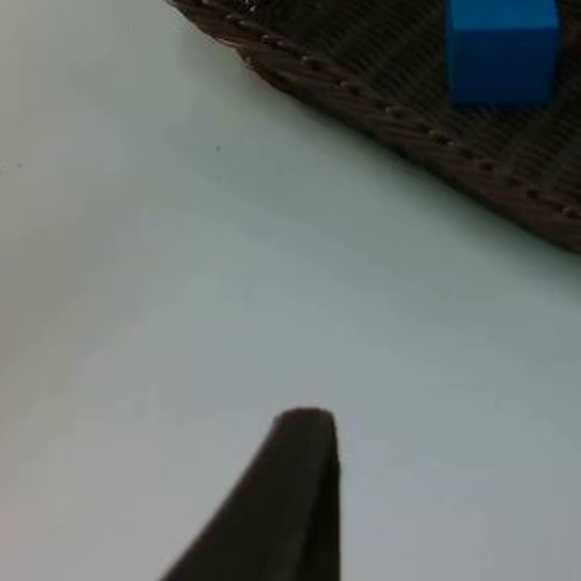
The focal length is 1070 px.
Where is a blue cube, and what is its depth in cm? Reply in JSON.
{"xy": [504, 27], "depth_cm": 49.2}
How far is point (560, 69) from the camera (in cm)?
54.5
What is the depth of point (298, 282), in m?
0.48
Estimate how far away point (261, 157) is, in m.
0.53
